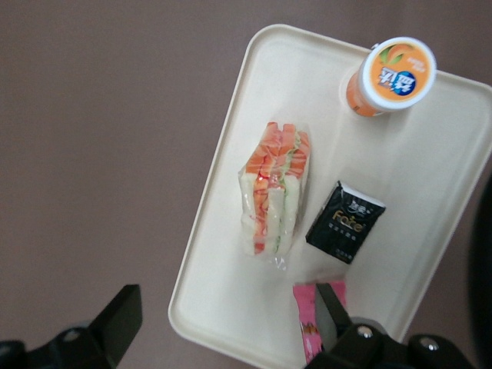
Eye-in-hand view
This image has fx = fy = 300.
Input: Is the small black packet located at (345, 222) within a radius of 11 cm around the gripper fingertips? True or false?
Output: False.
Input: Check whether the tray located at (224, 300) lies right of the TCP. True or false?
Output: False.
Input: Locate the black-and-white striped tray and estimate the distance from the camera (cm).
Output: I can't answer that: there isn't a black-and-white striped tray in the photo.
